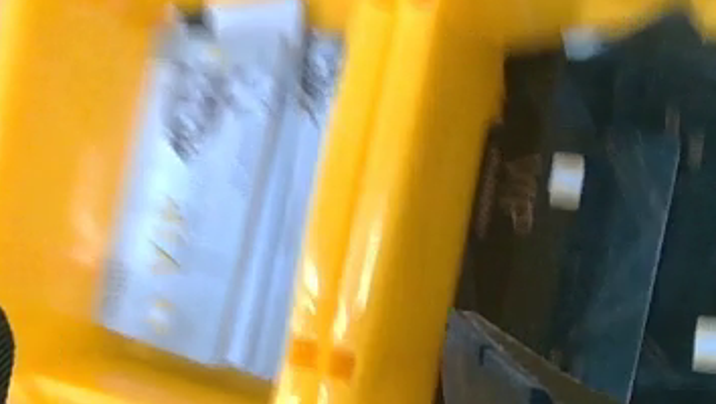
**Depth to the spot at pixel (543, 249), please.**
24.9 cm

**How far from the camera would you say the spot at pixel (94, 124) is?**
27.6 cm

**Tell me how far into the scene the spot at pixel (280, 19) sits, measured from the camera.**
28.1 cm

